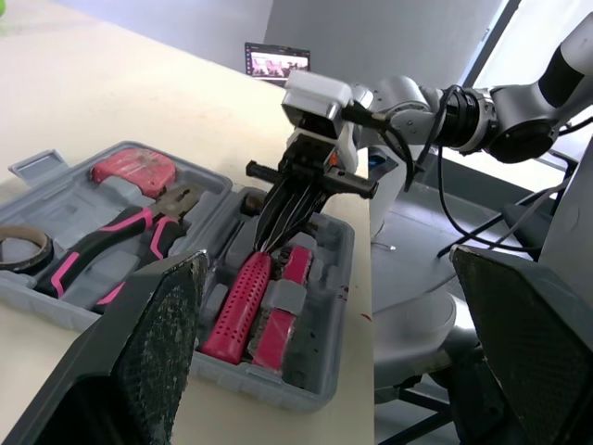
- distance camera point (563,289)
- roughly 69mm
- Give the depth of point (201,211) relative to the camera.
- roughly 299mm
- Calculate the distance from point (185,198) to point (563,289).
- roughly 279mm
- Work out how far point (451,132) is from the camera's viewpoint.
- roughly 361mm
- Please give distance of point (451,132) from point (502,302).
- roughly 319mm
